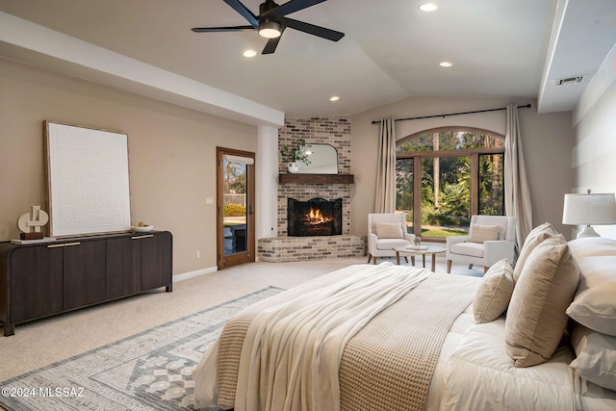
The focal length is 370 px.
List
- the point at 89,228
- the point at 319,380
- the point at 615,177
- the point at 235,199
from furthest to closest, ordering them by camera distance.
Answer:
the point at 235,199
the point at 89,228
the point at 615,177
the point at 319,380

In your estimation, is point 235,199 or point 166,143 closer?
point 166,143

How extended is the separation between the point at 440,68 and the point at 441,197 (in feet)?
8.92

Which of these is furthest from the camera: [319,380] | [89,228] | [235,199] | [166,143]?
[235,199]

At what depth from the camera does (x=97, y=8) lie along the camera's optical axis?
10.8 feet

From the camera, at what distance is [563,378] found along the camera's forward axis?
137cm

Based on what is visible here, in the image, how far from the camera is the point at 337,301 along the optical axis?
2215mm

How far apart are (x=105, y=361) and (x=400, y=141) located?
638cm

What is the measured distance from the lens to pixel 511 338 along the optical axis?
5.04ft

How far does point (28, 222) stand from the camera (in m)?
3.63

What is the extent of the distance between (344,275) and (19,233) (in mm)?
3382

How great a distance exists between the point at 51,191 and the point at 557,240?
4493mm

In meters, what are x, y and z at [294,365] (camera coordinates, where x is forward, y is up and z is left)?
(1.72, -0.75, 0.07)

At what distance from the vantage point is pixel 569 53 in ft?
11.0

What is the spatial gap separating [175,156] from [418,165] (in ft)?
15.2

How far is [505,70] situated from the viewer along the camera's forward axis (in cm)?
508

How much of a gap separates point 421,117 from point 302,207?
9.79 ft

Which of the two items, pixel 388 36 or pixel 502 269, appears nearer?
pixel 502 269

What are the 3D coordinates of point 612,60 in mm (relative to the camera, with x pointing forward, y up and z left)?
(3359, 1324, -2774)

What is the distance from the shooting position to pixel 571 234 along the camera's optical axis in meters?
5.81

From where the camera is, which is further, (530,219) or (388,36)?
(530,219)

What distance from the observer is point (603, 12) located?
2547mm

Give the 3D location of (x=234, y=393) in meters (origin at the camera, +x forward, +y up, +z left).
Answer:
(1.89, -0.96, 0.38)
